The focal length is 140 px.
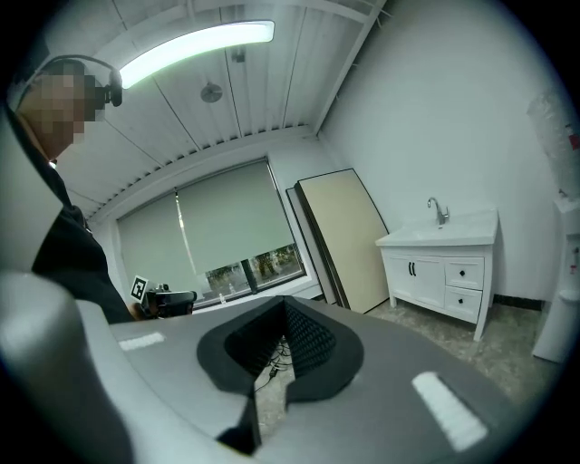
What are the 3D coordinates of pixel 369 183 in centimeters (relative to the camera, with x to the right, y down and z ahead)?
(115.4, -64.1, 168.2)

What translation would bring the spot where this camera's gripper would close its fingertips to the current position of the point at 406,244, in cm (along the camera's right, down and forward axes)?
(98.2, 6.5, 79.3)

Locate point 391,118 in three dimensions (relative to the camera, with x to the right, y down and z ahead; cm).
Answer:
(109.6, -115.5, 97.0)

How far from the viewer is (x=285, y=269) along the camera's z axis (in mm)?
2316

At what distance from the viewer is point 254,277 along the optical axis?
2.214m

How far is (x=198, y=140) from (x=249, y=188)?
1137 mm

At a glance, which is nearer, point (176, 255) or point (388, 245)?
point (388, 245)

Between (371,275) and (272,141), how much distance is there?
98.27 inches

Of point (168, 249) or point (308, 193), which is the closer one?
point (308, 193)

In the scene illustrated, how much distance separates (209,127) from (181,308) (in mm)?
2256

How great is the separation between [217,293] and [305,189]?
2.193 m

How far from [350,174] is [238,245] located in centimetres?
204.9

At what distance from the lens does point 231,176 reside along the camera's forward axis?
7.333 ft

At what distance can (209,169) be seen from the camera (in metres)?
2.107

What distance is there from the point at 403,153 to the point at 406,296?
1.438 meters

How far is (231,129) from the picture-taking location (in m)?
1.761

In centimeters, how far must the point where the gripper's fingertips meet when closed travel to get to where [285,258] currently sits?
225.3

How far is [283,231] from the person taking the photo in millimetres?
2280

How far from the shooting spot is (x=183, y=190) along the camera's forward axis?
6.909 ft

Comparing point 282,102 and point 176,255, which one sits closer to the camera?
point 282,102

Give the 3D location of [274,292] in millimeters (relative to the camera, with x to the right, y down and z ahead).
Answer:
(-189, 991, 2050)

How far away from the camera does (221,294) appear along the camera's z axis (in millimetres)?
1971

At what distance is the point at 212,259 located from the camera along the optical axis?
208.5cm

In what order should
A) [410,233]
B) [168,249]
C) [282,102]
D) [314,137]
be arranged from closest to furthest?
[410,233], [282,102], [168,249], [314,137]

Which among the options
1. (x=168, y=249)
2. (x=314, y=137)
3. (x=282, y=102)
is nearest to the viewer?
(x=282, y=102)

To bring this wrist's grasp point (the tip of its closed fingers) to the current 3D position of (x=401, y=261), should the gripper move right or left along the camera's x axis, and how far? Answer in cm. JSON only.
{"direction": "right", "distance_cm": 105.7}

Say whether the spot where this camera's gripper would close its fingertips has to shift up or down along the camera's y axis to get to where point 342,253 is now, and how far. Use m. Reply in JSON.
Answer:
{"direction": "down", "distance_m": 0.222}
